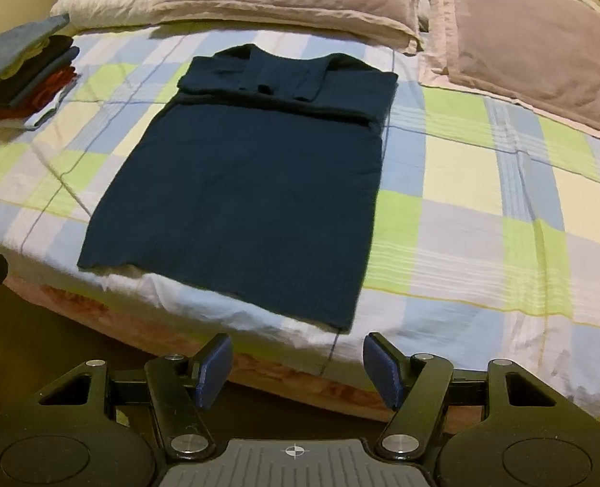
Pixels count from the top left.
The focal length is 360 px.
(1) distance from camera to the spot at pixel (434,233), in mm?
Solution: 495
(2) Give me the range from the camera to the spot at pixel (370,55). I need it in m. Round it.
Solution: 0.75
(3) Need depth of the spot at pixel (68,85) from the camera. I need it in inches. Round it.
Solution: 30
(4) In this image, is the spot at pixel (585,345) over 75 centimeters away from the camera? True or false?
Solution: false
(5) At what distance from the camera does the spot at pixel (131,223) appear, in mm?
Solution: 506
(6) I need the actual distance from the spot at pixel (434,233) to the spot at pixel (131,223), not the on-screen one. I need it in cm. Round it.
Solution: 45
